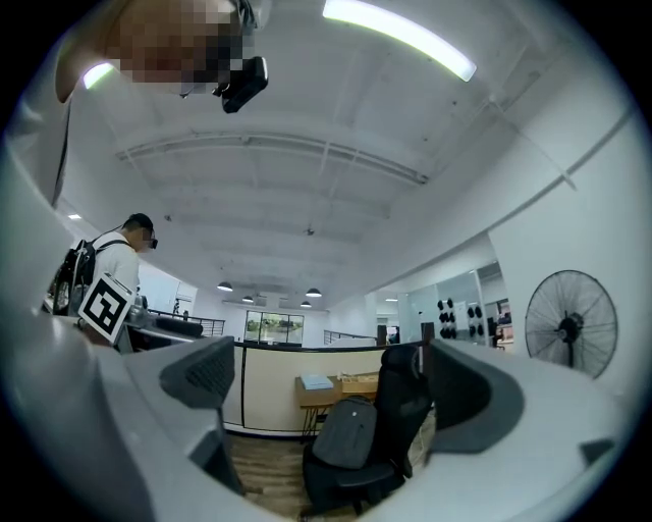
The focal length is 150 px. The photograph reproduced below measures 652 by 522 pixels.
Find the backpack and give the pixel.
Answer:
(346, 435)

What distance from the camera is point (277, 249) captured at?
4.77m

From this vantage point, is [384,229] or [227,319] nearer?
[384,229]

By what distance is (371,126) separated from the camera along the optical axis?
4.968 feet

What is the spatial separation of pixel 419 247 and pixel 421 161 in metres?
1.31

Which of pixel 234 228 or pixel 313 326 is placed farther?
pixel 313 326

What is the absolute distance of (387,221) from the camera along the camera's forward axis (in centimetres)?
320.8

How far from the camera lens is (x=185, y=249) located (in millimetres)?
4294

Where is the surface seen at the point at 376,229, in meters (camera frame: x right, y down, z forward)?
(1.199, -0.832, 3.645)

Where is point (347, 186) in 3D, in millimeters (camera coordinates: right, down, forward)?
(370, -1423, 2634)

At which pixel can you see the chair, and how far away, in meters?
[399, 388], 0.681 meters

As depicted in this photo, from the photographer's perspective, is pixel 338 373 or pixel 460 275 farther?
pixel 460 275

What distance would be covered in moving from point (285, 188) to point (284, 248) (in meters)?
2.29

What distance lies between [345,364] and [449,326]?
11.070ft

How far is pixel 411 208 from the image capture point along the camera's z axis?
8.156ft

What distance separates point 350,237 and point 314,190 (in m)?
1.90

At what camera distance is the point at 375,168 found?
2.01 meters

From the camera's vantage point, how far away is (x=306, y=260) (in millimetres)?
5414

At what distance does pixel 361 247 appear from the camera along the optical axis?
444.6cm
